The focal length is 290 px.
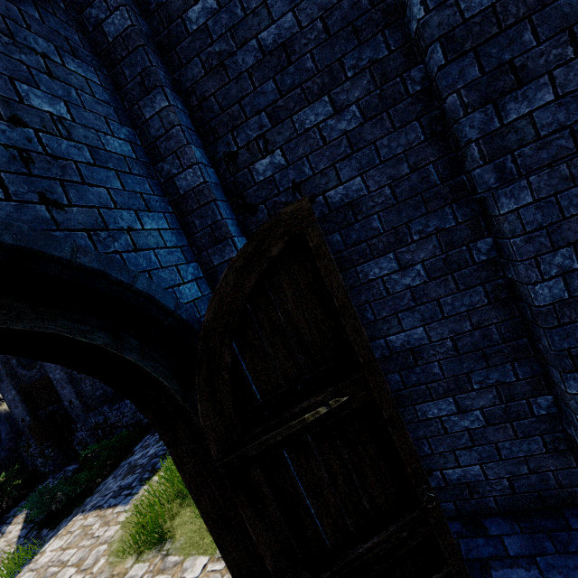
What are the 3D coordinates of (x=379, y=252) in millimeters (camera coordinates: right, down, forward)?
(840, -338, 2674)

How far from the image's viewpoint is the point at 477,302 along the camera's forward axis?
254cm

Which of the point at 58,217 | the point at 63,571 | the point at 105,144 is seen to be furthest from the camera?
the point at 63,571

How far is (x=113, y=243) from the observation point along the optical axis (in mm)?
2031

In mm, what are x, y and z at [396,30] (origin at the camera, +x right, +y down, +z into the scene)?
(854, -2065, 2307)

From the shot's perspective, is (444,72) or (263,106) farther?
(263,106)

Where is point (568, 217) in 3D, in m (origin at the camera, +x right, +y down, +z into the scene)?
(1.95, -0.50, 2.02)

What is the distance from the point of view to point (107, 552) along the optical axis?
15.9 feet

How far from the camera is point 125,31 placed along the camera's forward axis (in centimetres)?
259

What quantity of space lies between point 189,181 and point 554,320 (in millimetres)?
3222

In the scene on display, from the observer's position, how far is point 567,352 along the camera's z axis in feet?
7.16

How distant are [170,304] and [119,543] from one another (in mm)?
5609

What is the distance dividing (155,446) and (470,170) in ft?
31.8

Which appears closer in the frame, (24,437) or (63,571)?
(63,571)

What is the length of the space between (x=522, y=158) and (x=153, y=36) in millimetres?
3431

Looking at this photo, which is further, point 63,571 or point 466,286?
point 63,571

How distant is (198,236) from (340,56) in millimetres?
1996

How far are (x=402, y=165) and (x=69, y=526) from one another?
9.06 meters

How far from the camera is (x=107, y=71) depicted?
8.89ft

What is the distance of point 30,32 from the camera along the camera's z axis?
6.79ft

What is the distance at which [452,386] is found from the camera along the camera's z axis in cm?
274

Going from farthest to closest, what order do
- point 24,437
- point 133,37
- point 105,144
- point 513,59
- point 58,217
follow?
point 24,437 → point 133,37 → point 105,144 → point 513,59 → point 58,217

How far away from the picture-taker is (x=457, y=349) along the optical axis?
105 inches
